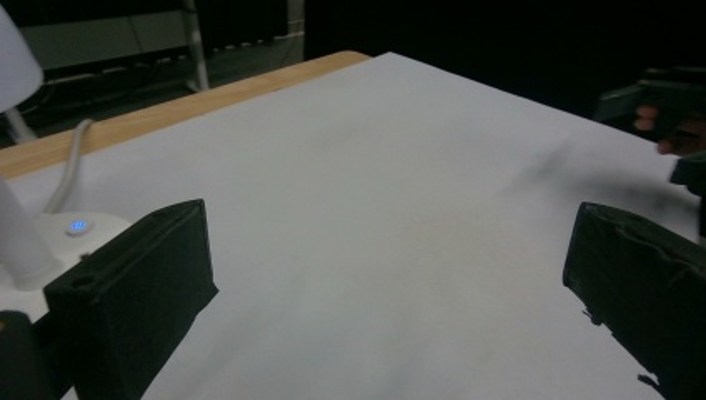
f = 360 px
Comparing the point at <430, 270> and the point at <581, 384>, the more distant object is the point at <430, 270>.
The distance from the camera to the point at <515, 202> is 0.363 m.
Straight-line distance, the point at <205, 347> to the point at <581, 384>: 0.235 m.
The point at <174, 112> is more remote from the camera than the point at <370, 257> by 0.176 m.
